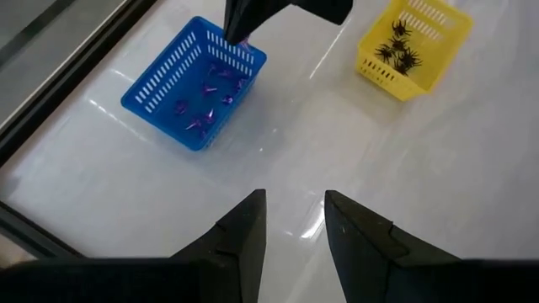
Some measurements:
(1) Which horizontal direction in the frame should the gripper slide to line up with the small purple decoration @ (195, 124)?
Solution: Left.
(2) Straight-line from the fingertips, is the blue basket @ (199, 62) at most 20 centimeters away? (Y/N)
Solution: N.
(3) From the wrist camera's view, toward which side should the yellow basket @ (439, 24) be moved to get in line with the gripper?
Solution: Left.
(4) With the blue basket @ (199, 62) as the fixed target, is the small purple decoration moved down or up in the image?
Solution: Up.
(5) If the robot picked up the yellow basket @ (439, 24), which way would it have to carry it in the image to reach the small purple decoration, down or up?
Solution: Down.
